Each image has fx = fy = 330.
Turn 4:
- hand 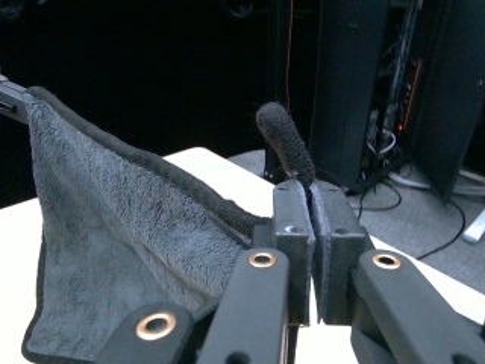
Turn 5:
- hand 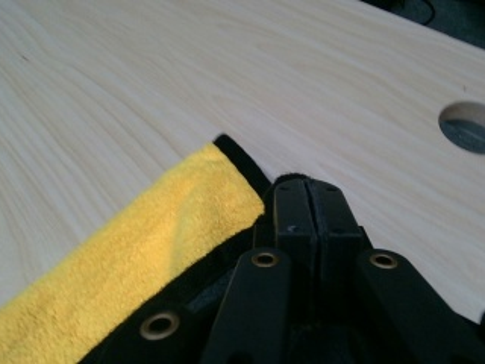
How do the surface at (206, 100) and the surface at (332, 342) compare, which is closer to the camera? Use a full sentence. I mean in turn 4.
For the surface at (206, 100) versus the surface at (332, 342), closer to the camera is the surface at (332, 342).

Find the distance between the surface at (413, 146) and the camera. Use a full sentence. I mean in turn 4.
The picture puts the surface at (413, 146) at a depth of 2.04 metres.

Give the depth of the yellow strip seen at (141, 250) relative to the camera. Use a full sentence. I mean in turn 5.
From the lens, the yellow strip seen at (141, 250) is about 0.19 metres away.

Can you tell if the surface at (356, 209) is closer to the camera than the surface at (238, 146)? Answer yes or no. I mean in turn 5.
yes

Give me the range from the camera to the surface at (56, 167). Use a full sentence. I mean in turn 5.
Seen from the camera, the surface at (56, 167) lies at a depth of 0.23 metres.

